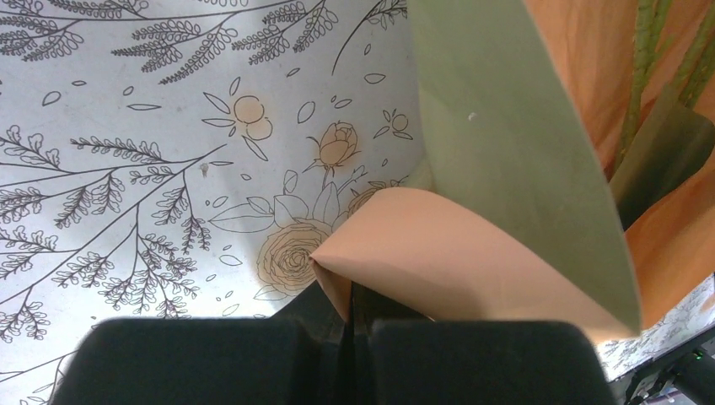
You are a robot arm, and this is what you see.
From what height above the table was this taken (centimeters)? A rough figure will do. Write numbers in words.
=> fourteen centimetres
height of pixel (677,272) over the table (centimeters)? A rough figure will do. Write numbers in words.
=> five centimetres
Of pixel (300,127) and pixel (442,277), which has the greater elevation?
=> pixel (442,277)
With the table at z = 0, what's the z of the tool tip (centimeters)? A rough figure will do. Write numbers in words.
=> two centimetres
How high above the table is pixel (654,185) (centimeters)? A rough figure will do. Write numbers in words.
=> two centimetres
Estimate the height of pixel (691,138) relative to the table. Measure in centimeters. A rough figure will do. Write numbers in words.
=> two centimetres
